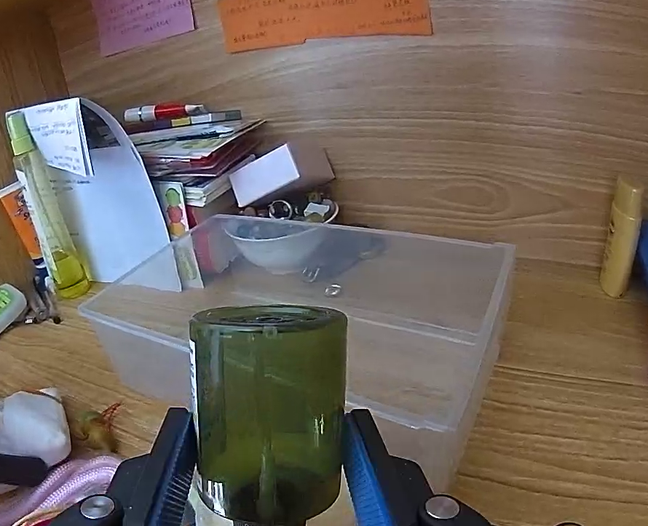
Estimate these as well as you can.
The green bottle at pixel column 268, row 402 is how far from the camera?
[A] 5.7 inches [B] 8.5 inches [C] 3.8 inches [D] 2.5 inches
C
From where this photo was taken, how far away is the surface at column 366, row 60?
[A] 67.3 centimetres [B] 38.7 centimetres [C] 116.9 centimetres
B
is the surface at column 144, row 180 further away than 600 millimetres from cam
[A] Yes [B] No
B
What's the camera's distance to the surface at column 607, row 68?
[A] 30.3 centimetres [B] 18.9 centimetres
A
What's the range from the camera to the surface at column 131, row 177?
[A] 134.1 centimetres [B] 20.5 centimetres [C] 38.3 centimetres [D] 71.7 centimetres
C
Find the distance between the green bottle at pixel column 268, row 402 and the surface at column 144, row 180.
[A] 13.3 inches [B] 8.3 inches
A
